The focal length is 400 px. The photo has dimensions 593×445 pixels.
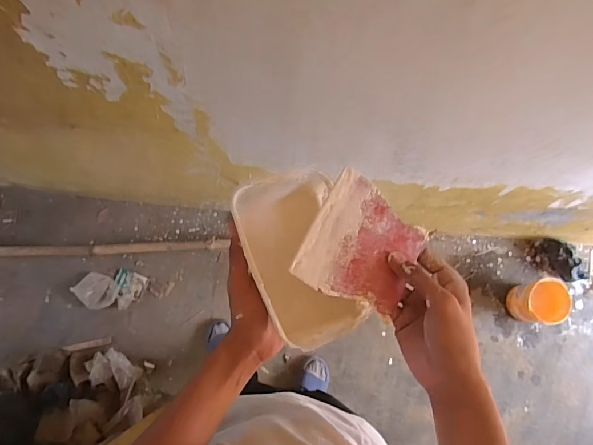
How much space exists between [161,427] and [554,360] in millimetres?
1564

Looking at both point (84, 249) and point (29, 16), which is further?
point (84, 249)

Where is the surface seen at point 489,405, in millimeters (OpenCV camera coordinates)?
(168, 159, 331)

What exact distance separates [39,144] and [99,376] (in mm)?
758

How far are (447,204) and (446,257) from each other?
1.148ft

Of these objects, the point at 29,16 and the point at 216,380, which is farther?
the point at 29,16

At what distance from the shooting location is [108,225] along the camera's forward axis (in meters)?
1.546

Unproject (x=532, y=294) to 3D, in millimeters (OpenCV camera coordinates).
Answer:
(829, 256, 1378)

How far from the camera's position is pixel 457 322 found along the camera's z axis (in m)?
0.328

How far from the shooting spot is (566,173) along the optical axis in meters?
0.976

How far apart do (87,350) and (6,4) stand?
3.727 ft

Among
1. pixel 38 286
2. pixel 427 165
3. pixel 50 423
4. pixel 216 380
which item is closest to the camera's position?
pixel 216 380

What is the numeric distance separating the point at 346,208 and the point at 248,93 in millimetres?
479

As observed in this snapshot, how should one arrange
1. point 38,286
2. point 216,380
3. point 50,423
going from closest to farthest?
point 216,380 < point 50,423 < point 38,286

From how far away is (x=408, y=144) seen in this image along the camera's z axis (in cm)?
93.8

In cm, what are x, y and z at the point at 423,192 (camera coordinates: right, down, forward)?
(36.7, -8.1, 116.2)

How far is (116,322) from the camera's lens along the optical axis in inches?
56.45

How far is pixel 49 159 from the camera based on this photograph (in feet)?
4.176

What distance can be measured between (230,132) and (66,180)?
2.624 ft

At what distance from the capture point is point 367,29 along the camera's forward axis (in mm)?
616

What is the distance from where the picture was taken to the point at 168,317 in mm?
1458

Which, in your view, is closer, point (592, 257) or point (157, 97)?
point (157, 97)

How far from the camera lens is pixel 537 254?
1.523m
